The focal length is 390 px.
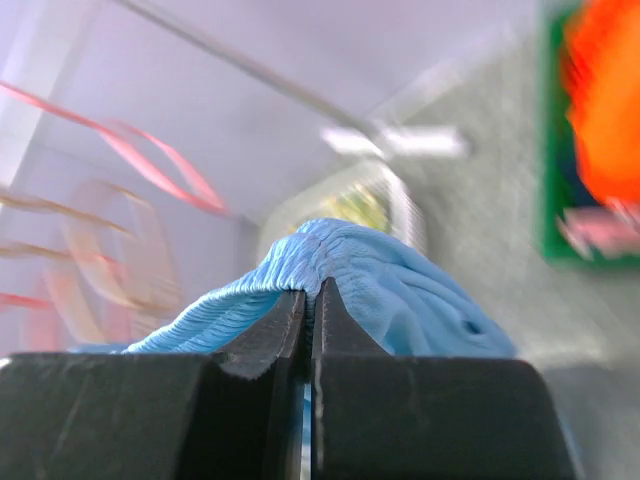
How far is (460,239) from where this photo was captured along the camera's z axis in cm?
57.1

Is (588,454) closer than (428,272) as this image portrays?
No

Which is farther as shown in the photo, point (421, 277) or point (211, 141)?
point (211, 141)

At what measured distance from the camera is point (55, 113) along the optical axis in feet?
2.627

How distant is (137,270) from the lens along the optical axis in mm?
909

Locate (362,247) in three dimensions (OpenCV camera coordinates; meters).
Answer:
(0.014, 0.004, 0.161)

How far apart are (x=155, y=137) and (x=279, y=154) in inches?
11.07

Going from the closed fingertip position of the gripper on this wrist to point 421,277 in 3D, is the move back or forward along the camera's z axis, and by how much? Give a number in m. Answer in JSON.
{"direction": "forward", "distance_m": 0.019}

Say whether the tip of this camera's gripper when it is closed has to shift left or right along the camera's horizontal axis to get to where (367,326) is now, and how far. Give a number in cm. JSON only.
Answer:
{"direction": "right", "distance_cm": 2.0}

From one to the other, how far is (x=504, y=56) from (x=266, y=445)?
0.694m

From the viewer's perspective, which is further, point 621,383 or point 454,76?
point 454,76

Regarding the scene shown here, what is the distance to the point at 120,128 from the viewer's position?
847mm

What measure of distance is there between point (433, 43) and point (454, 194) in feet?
0.974

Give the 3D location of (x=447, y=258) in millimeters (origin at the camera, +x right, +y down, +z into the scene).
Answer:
(176, 30, 578)

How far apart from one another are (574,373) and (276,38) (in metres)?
0.673

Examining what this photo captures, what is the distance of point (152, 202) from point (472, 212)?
786 mm

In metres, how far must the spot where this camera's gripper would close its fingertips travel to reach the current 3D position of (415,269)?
0.047

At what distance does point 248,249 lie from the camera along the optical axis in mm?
1022

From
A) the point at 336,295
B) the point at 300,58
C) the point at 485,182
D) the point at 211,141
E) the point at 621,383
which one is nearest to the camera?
the point at 336,295

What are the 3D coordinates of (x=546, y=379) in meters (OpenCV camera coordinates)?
(0.246, 0.159, 0.439)

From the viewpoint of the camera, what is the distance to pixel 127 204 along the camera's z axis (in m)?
0.951

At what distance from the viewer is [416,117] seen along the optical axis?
2.329 ft

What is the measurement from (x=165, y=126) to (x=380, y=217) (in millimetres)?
524

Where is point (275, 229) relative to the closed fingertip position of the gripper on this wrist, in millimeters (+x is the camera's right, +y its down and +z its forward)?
(-105, -36, 684)

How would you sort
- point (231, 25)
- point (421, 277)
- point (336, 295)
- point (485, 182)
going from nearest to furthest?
point (336, 295) → point (421, 277) → point (485, 182) → point (231, 25)

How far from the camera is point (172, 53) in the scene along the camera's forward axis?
69.7cm

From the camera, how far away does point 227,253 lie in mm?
1093
